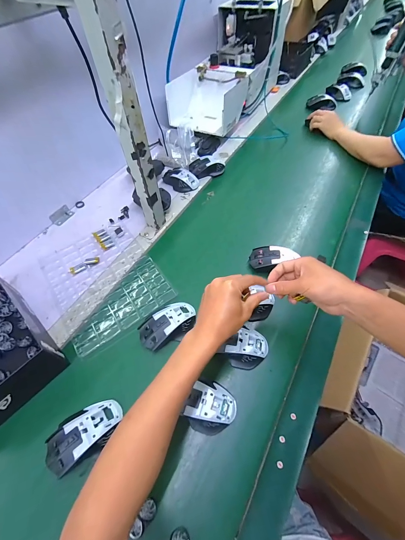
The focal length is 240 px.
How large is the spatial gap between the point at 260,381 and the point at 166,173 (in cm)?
62.2

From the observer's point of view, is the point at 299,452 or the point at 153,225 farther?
the point at 153,225

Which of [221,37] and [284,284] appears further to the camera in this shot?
[221,37]

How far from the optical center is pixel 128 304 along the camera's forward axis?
516 mm

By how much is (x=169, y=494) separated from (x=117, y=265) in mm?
433

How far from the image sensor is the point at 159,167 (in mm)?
750

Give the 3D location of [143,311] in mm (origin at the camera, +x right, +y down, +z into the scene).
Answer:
(-122, 85, 504)

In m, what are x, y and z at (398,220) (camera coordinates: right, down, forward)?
(0.703, -0.177, 0.878)

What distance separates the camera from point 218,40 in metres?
0.948

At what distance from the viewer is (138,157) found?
476 millimetres

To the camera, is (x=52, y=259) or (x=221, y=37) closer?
(x=52, y=259)

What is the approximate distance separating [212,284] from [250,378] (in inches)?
8.01

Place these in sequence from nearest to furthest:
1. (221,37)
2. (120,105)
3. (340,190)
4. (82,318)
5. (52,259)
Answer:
(120,105), (82,318), (52,259), (340,190), (221,37)

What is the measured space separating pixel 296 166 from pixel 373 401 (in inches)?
28.33

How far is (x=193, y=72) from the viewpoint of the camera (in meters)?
0.894

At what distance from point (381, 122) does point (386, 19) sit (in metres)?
1.338

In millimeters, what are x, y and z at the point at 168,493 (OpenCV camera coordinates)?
(-49, 319, 349)

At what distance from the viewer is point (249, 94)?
3.001 ft

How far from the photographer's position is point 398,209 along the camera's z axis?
85.5 cm

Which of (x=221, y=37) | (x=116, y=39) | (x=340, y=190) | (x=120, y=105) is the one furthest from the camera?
(x=221, y=37)

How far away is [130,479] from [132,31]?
914 mm

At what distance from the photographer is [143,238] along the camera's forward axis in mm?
628

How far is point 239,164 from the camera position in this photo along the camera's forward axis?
80.8 centimetres
